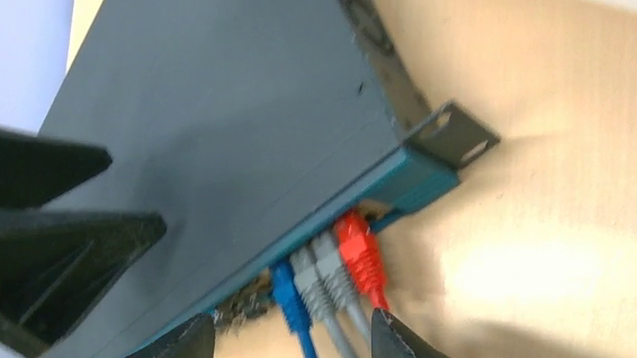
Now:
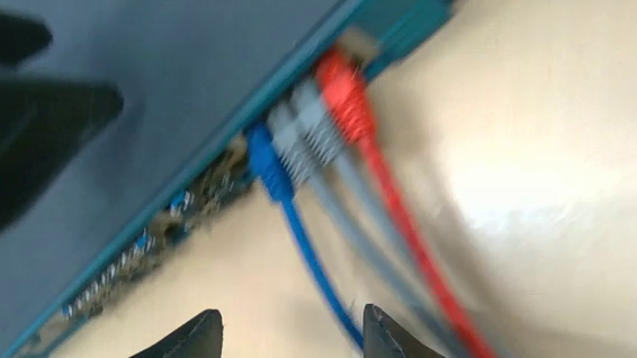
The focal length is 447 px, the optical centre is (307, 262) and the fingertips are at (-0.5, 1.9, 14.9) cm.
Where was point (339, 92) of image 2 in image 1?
[353, 250]
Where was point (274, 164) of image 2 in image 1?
[294, 299]
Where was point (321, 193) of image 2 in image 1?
[334, 332]
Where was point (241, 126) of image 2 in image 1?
[268, 264]
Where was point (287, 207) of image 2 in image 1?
[304, 337]
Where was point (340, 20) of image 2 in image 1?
[357, 194]
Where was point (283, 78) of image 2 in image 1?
[305, 233]
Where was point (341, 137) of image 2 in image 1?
[354, 289]
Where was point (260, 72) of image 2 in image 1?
[285, 223]
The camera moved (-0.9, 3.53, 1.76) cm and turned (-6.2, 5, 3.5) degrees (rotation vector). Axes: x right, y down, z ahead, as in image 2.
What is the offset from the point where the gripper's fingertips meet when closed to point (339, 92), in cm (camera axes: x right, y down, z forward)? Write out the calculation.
Same point in image 1: (353, 250)
Lens distortion: small
Without the rotation = (353, 250) rotated by (6.2, -5, -3.5) degrees = (312, 200)
Shift in y = 200 − 92 = 108 px
Pixels from centre = 200 − 262 = -62 px
Depth = (focal length × move down − pixels from centre × move ahead) ÷ shift = (447 × 3.53 − (-62) × 1.76) ÷ 108 = (1577.91 − (-109.12)) ÷ 108 = 1687.03 ÷ 108 = 15.6 cm
Right of the camera = (x − centre x) × depth ÷ focal length = (339 − 307) × 15.6 ÷ 447 = 1.1 cm
Down from the camera = (y − centre y) × depth ÷ focal length = (92 − 262) × 15.6 ÷ 447 = -5.9 cm
From the fingertips = (right, down, depth) − fingertips = (1.1, -5.9, 15.6) − (-0.5, 1.9, 14.9) = (1.6, -7.8, 0.7) cm
Would closing now pinch that exact spot? no
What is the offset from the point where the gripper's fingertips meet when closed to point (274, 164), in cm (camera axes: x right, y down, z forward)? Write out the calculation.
Same point in image 1: (294, 299)
Lens distortion: small
Without the rotation = (294, 299) rotated by (6.2, -5, -3.5) degrees = (256, 253)
Shift in y = 253 − 164 = 89 px
Pixels from centre = 253 − 262 = -9 px
Depth = (focal length × move down − pixels from centre × move ahead) ÷ shift = (447 × 3.53 − (-9) × 1.76) ÷ 89 = (1577.91 − (-15.84)) ÷ 89 = 1593.75 ÷ 89 = 17.9 cm
Right of the camera = (x − centre x) × depth ÷ focal length = (274 − 307) × 17.9 ÷ 447 = -1.3 cm
Down from the camera = (y − centre y) × depth ÷ focal length = (164 − 262) × 17.9 ÷ 447 = -3.9 cm
From the fingertips = (right, down, depth) − fingertips = (-1.3, -3.9, 17.9) − (-0.5, 1.9, 14.9) = (-0.8, -5.8, 3.0) cm
Would closing now pinch that exact spot? no
